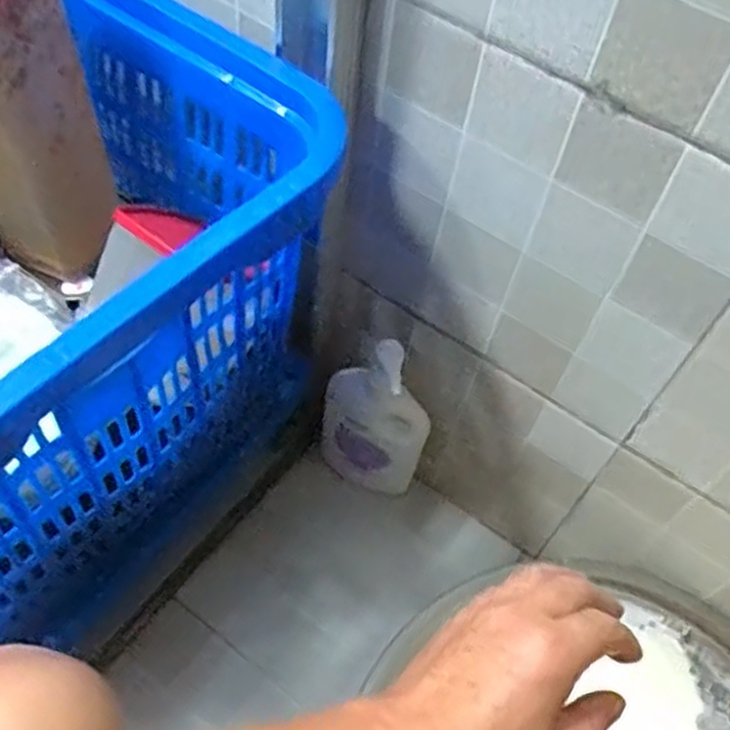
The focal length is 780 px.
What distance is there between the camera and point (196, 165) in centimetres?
69.3

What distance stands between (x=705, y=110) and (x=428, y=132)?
0.690 feet

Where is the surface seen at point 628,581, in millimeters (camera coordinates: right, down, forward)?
(263, 216, 778)

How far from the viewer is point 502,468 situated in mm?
855

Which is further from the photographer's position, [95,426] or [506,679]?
[95,426]

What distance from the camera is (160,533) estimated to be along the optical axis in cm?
74.2

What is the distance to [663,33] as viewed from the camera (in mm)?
444

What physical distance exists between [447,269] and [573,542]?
353 millimetres

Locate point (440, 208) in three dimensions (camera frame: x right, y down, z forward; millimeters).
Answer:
(64, -131, 654)

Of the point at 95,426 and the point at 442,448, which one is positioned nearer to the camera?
the point at 95,426

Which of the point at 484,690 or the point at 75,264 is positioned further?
the point at 75,264

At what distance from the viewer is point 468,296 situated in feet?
2.31

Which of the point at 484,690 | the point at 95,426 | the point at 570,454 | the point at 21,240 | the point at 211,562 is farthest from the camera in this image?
the point at 211,562

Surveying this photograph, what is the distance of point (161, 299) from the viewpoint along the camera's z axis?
46.3cm

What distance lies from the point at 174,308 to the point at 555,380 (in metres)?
0.36

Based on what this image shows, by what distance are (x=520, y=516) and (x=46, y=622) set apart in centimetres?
50.3

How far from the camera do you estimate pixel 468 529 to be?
3.055 feet

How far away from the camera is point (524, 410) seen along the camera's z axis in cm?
75.7

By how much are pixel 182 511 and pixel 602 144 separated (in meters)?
0.50

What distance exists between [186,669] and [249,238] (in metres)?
0.52

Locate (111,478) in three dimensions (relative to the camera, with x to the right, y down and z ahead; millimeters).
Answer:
(-189, 84, 582)

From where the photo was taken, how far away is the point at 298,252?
61.9 centimetres

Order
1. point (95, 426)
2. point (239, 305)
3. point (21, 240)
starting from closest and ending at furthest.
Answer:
point (95, 426)
point (239, 305)
point (21, 240)
